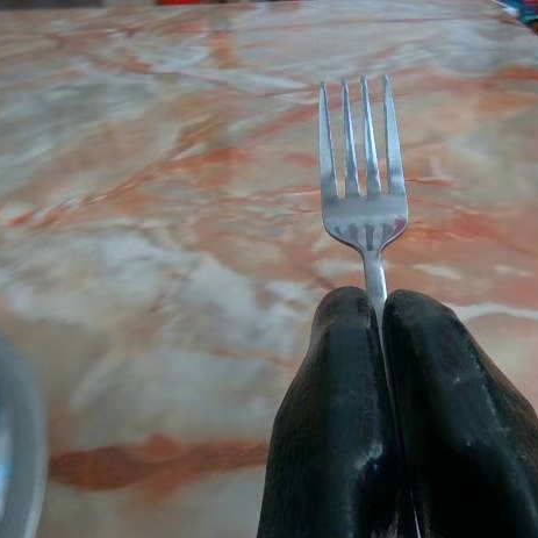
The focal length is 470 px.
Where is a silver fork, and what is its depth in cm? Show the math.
Pixel: (367, 221)
Edges: (322, 207), (407, 201)
Apparent size = √((407 − 322)² + (207 − 201)²) = 85 px
True size ≈ 2.4 cm
Depth = focal length × true size / apparent size = 470 × 2.4 / 85 = 13.3 cm
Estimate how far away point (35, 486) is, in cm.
14.7
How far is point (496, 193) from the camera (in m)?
0.278
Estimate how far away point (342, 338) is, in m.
0.074
